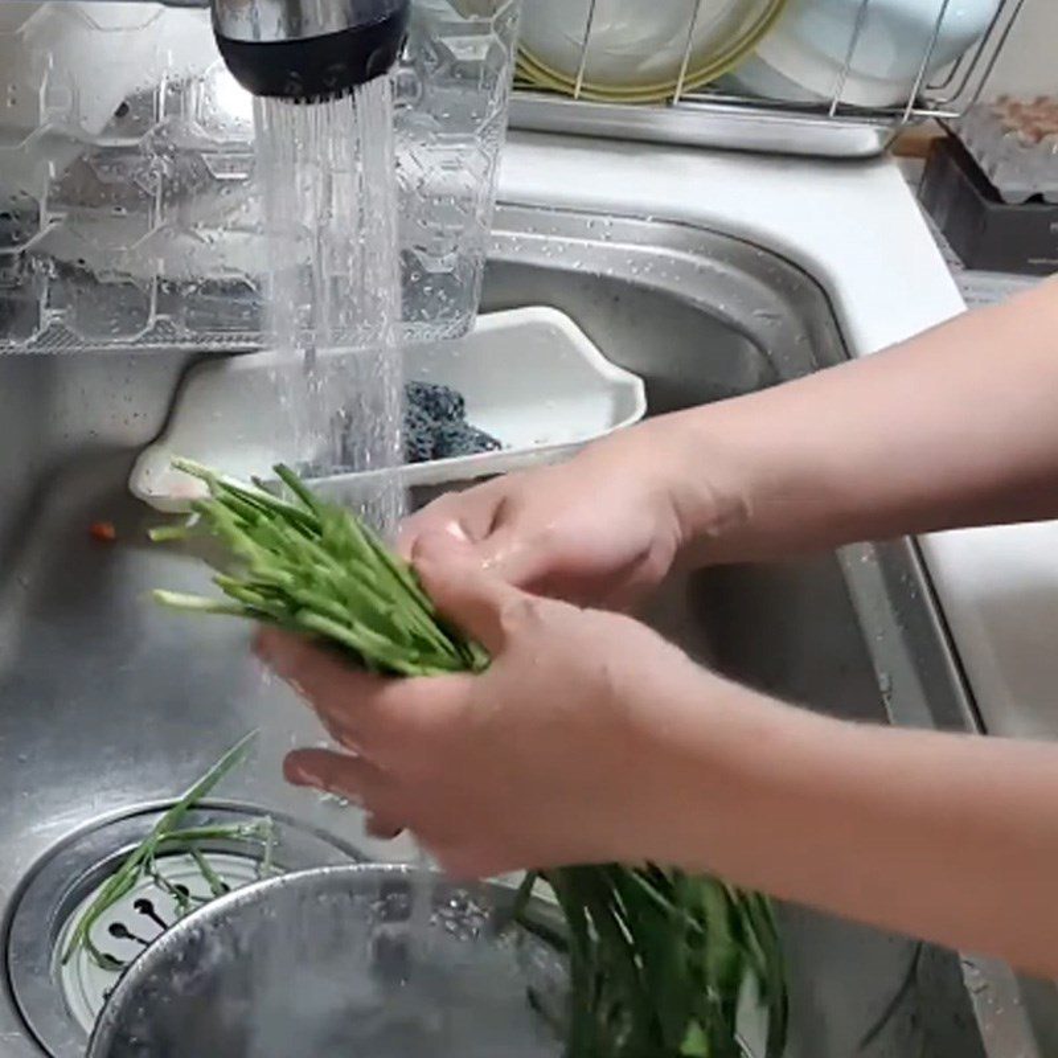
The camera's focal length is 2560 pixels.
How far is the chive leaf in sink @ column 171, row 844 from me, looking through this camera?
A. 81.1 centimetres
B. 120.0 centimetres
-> B. 120.0 centimetres
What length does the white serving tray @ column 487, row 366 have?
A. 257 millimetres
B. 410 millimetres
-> A. 257 millimetres
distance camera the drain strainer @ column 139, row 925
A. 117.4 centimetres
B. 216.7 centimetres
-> A. 117.4 centimetres
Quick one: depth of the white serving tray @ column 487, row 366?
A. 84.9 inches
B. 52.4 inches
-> B. 52.4 inches
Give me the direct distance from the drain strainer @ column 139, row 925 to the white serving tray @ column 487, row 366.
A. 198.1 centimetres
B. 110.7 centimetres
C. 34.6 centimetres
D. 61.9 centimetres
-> C. 34.6 centimetres
